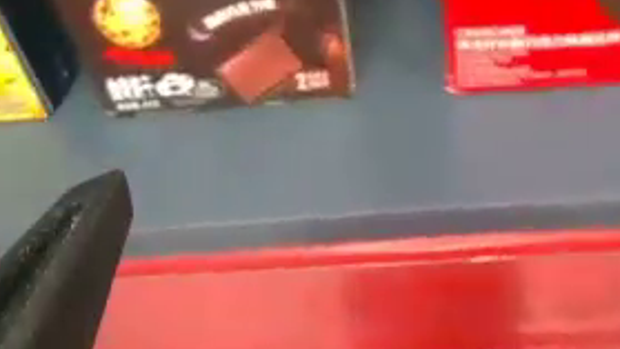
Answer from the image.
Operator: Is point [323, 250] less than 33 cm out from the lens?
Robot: Yes
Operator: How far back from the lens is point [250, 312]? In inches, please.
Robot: Close to 9.2 in.
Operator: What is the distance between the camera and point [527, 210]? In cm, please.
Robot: Close to 21.9 cm.
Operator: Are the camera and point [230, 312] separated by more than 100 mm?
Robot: Yes
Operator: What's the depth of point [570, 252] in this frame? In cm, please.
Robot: Point [570, 252] sits about 21.6 cm away.
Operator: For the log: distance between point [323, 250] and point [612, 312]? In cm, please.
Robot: My estimate is 9.2 cm.
